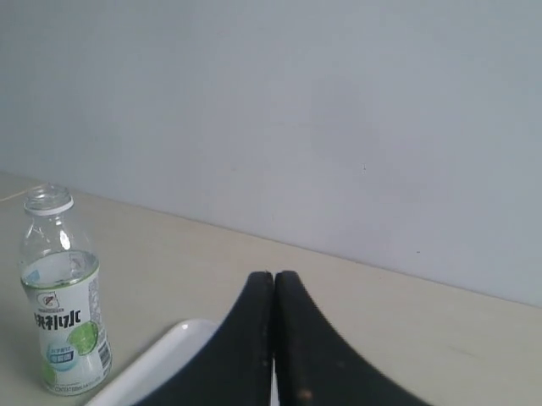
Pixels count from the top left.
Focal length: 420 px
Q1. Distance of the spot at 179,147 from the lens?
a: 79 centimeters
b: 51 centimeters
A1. a

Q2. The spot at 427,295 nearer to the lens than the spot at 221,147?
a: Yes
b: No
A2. a

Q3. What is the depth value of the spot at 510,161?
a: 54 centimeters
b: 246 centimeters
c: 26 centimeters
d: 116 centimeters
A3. a

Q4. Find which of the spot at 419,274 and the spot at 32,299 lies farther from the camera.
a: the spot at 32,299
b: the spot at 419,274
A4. b

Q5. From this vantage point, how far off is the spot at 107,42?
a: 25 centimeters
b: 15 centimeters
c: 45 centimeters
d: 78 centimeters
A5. d

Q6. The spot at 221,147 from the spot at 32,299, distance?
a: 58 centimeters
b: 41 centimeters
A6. b

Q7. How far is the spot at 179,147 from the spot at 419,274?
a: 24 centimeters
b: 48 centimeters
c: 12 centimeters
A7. b

